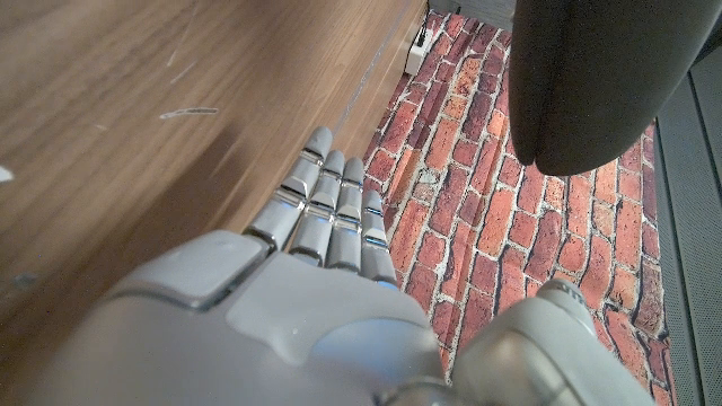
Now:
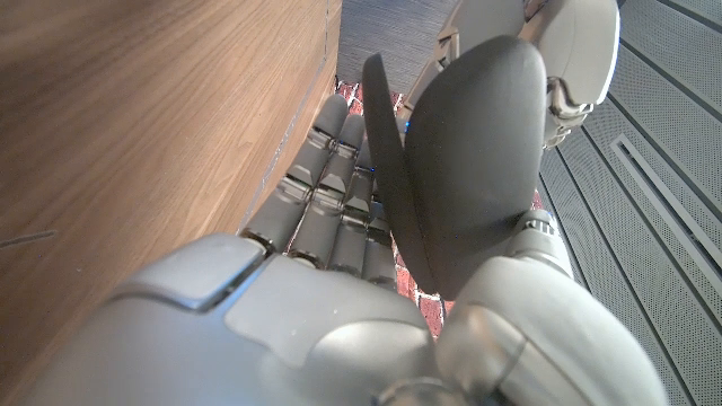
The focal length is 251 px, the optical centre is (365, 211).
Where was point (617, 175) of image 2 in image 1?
out of view
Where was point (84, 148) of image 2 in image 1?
[237, 41]
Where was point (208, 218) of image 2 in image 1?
[305, 131]
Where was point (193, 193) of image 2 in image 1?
[298, 104]
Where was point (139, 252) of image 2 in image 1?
[260, 144]
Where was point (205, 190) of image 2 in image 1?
[306, 103]
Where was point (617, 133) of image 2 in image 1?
out of view
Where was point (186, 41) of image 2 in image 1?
out of view
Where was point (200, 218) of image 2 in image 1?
[299, 129]
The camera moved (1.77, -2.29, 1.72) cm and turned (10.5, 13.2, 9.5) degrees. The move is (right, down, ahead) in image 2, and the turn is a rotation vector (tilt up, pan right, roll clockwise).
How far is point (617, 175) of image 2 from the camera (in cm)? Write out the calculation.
Same point in image 1: out of view, so can't triangulate
Depth ≈ 130.5 cm
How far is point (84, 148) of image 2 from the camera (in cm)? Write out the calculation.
Same point in image 1: (237, 41)
Lens distortion: small, but non-square pixels can throw off triangulation
Depth ≈ 13.1 cm
